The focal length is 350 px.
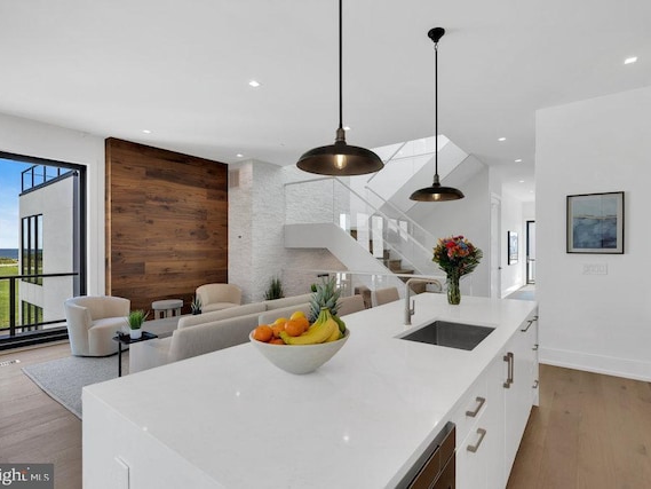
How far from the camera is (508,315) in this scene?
2363 millimetres

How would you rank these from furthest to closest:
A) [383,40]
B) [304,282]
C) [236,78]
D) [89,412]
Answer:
[304,282] → [236,78] → [383,40] → [89,412]

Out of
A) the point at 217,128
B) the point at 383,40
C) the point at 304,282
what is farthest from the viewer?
the point at 304,282

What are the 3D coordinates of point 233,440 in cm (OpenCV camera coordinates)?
(-22, 48, 88)

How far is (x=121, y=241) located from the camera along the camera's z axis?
5570 millimetres

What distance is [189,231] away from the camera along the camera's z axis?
6506mm

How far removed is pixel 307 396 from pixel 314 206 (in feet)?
20.2

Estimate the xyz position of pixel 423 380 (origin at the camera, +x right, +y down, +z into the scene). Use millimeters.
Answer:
(356, 491, 1264)

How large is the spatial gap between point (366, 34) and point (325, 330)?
8.06ft

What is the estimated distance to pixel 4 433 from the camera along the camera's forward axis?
8.69 feet

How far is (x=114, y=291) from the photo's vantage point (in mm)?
5483

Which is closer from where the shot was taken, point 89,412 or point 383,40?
point 89,412

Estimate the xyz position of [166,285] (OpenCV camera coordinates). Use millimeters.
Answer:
(-2680, 696, 6122)

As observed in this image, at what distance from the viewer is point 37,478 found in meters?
2.15

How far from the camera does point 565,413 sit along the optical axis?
275cm

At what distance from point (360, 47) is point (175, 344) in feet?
8.88

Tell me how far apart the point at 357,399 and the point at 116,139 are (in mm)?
5904

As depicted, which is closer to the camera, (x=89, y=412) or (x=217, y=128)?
(x=89, y=412)

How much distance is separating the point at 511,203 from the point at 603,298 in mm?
7421

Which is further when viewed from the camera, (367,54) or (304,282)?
(304,282)

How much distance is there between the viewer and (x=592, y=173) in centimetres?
369

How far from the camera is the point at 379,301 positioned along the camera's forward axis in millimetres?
3868

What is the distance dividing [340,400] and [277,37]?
279 centimetres
